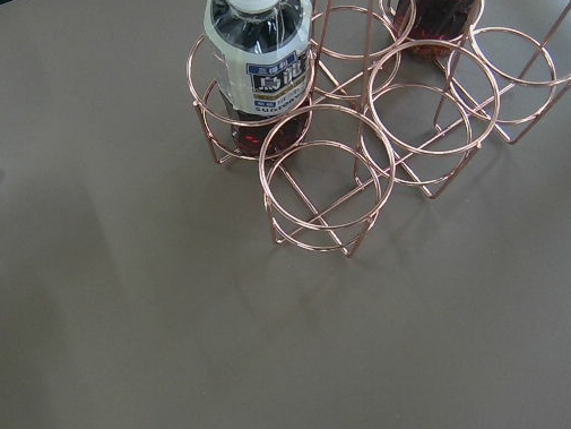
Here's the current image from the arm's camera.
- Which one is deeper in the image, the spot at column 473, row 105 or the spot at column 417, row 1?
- The spot at column 473, row 105.
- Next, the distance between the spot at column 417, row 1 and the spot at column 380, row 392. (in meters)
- 0.302 m.
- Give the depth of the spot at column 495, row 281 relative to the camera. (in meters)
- 0.428 m.
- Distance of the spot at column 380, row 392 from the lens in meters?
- 0.405 m.
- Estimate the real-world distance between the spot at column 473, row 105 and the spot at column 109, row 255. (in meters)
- 0.344 m.
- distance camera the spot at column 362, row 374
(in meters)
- 0.409 m.
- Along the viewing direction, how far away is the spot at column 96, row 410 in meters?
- 0.404 m.
